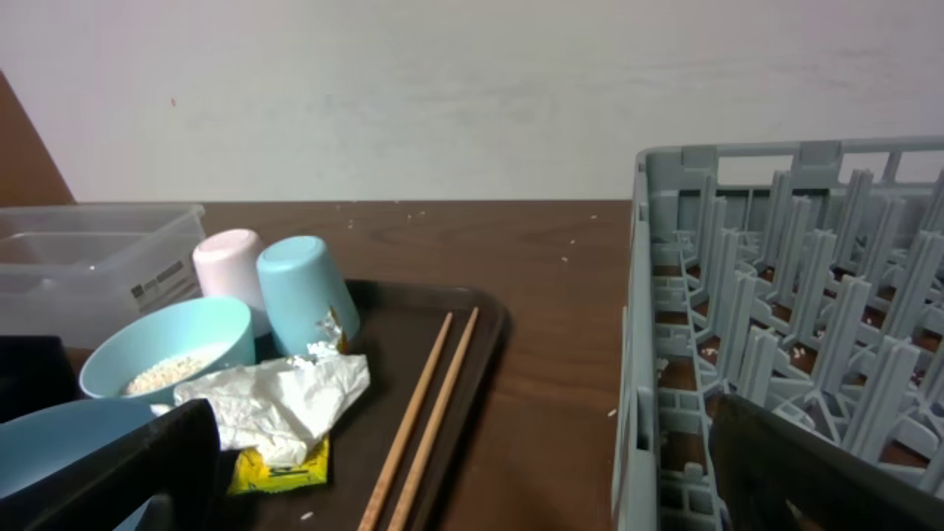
Operator: If the robot turns its camera a little to the left, does the light-blue cup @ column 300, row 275 move toward the middle of the view?
A: yes
B: no
Robot: A
Operator: Seen from the wrist camera, if the gripper carried a box over to the light-blue cup, which way would the gripper move, left or right?
A: left
B: right
Robot: A
